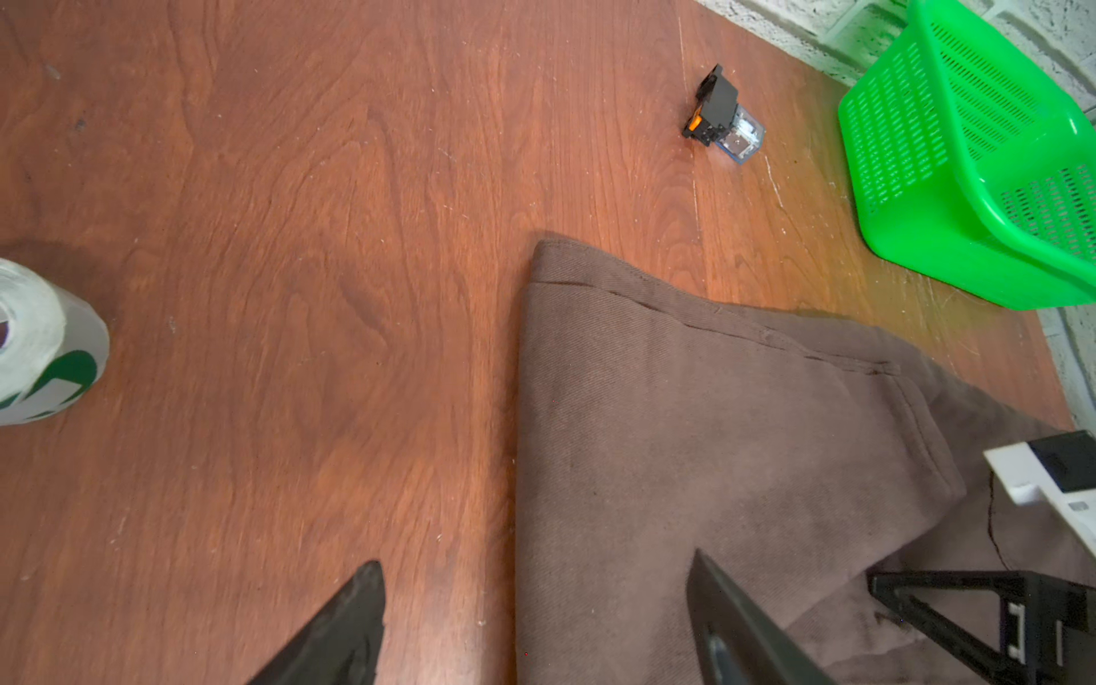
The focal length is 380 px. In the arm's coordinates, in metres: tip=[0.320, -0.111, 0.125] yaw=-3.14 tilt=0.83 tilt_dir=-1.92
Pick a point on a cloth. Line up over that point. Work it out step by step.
Cloth: at (778, 440)
Where the gripper would land: (456, 530)
Error right in the image ≈ 0.206 m
Error up in the image ≈ 0.045 m
Image right, in the arm's axes = (cos(yaw), sin(yaw)) = (cos(-3.14), sin(-3.14)) = (-1.000, -0.002)
Image up, in the arm's axes = (-sin(yaw), cos(yaw)) = (0.002, -1.000)
Move = error right · image right + error up · image up = 0.206 · (-1.000, -0.002) + 0.045 · (0.002, -1.000) = (-0.206, -0.045) m
New position = tip + move = (0.320, -0.111) + (-0.206, -0.045) = (0.114, -0.156) m
Distance to move = √((-0.206)² + (-0.045)²) = 0.211 m
Lined up before moving (within 0.02 m)? 0.211 ≥ 0.02, so no
